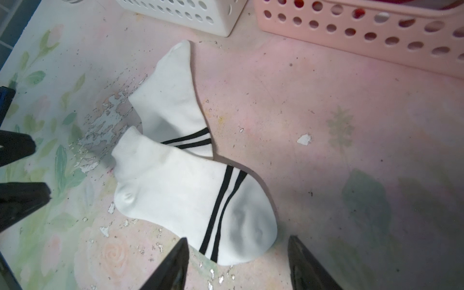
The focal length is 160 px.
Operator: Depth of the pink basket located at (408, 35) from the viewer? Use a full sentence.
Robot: From the lens, the pink basket is about 115 mm away.
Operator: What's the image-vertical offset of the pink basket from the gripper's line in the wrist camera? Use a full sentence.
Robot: In the tool frame, the up-or-down offset from the tool line to the pink basket is 104 mm up.
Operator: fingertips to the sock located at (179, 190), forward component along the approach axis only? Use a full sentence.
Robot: The approach-axis offset between the TCP and the sock located at (179, 190) is 72 mm.
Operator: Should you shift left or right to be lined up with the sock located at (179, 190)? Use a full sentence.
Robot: The side of the gripper that the sock located at (179, 190) is on is the left.
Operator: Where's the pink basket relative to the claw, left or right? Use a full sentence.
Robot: To grasp the pink basket, the jaws have to slide right.
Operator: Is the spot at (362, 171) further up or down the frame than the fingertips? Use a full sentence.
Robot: In the frame, the spot at (362, 171) appears further up.
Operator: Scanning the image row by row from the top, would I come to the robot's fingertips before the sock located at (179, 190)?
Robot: No.
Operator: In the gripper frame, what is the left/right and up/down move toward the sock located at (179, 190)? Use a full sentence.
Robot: The alignment correction needed for the sock located at (179, 190) in the tool frame is 58 mm left and 24 mm down.
